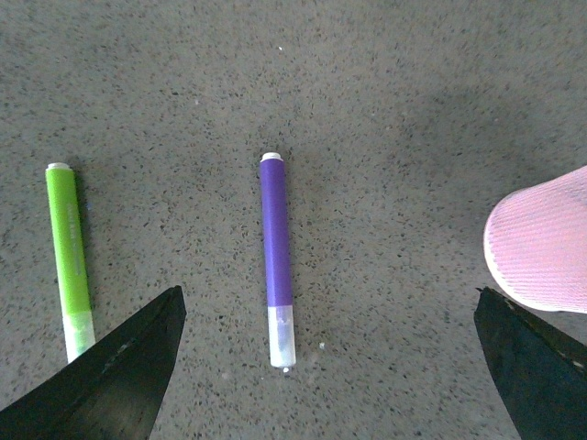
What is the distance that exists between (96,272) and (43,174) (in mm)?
76

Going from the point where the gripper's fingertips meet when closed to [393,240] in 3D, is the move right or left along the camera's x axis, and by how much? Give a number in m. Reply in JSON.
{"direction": "right", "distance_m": 0.056}

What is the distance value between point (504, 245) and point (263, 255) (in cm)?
14.7

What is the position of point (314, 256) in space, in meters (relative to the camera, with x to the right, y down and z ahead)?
(0.013, 0.020, 0.234)

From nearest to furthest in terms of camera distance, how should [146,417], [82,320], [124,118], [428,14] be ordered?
[146,417], [82,320], [124,118], [428,14]

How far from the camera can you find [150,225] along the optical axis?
0.23m

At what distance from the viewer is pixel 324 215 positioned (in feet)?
0.78

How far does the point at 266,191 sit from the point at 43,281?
0.494 ft

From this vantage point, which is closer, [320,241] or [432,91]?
[320,241]

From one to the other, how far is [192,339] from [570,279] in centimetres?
20.4

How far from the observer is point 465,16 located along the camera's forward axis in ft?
0.88

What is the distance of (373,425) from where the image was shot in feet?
0.71

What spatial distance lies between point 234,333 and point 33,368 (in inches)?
4.78

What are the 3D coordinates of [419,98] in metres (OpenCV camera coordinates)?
(0.088, -0.089, 0.255)

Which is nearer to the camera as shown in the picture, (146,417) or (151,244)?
(146,417)

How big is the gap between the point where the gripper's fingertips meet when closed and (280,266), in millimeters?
123

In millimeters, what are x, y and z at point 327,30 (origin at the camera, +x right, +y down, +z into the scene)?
(25, -141, 263)

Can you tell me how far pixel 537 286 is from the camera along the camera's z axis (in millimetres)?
199

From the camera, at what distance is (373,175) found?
245 mm

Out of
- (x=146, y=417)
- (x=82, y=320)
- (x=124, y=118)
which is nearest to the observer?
(x=146, y=417)

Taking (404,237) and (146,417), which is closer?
(146,417)

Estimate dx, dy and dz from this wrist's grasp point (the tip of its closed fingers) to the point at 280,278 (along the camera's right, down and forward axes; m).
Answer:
(-0.017, 0.010, 0.120)

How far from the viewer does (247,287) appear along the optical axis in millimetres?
230

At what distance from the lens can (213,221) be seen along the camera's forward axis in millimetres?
236

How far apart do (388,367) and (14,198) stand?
262 mm

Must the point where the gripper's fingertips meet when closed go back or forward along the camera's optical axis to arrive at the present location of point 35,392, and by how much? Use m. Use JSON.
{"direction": "back", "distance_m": 0.039}

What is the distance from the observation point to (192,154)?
9.60 inches
